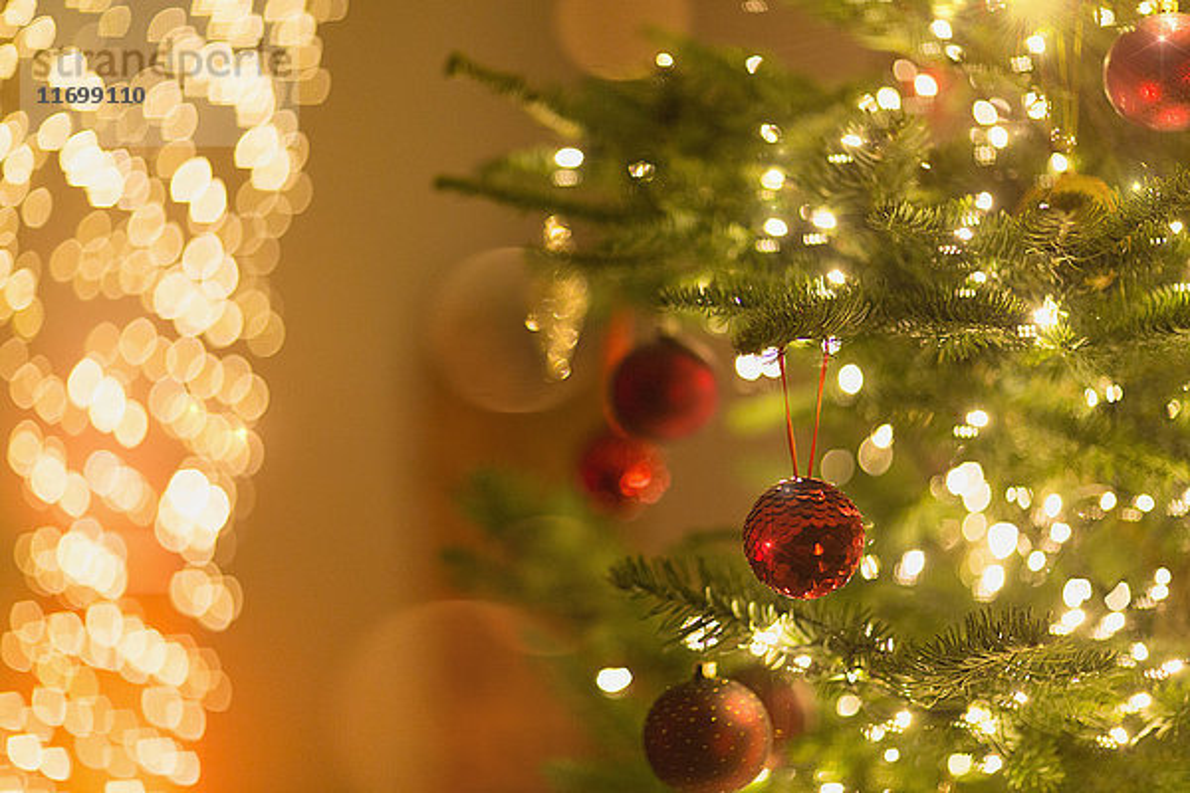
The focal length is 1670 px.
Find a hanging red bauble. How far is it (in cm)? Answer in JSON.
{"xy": [804, 538], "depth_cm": 81.7}
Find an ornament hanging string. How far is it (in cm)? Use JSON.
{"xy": [820, 403], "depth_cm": 89.4}
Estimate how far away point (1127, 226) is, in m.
0.80
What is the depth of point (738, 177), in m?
1.07
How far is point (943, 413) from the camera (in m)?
0.98
